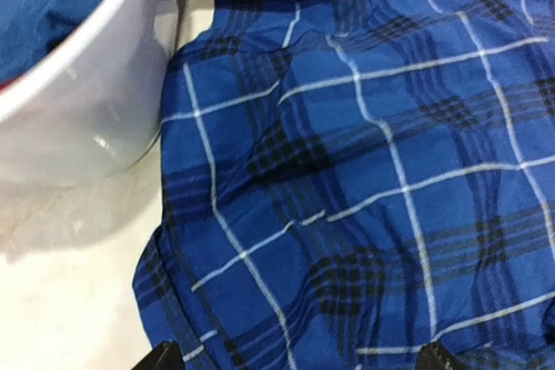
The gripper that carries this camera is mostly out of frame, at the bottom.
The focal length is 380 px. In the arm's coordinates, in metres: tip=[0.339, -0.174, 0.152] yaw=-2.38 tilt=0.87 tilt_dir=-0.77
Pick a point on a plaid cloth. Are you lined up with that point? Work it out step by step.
Plaid cloth: pixel (403, 169)
Where the gripper would land if lowered vertically: (307, 348)
Error right in the picture ≈ 0.065 m
Error up in the picture ≈ 0.115 m
Picture right, in the arm's axes = (cos(yaw), sin(yaw)) = (cos(-2.38), sin(-2.38)) = (-0.724, -0.690)
Picture up, in the arm's axes = (-sin(yaw), cos(yaw)) = (0.690, -0.724)
Move = error right × picture right + error up × picture up = 0.065 × (-0.724, -0.690) + 0.115 × (0.690, -0.724) = (0.032, -0.128) m
Goal = tip + move = (0.339, -0.174) + (0.032, -0.128) = (0.371, -0.302) m
Distance to move = √(0.032² + (-0.128)²) = 0.132 m
Lined up (within 0.02 m)? 0.132 ≥ 0.02, so no
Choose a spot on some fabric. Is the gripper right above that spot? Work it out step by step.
Fabric: pixel (13, 6)
Where the gripper would land if lowered vertically: (307, 348)
Error right in the picture ≈ -0.240 m
Error up in the picture ≈ 0.228 m
Picture right, in the arm's axes = (cos(yaw), sin(yaw)) = (cos(-2.38), sin(-2.38)) = (-0.724, -0.690)
Picture up, in the arm's axes = (-sin(yaw), cos(yaw)) = (0.690, -0.724)
Move = error right × picture right + error up × picture up = -0.240 × (-0.724, -0.690) + 0.228 × (0.690, -0.724) = (0.331, 0.001) m
Goal = tip + move = (0.339, -0.174) + (0.331, 0.001) = (0.670, -0.173) m
Distance to move = √(0.331² + 0.001²) = 0.331 m
Lined up (within 0.02 m)? 0.331 ≥ 0.02, so no
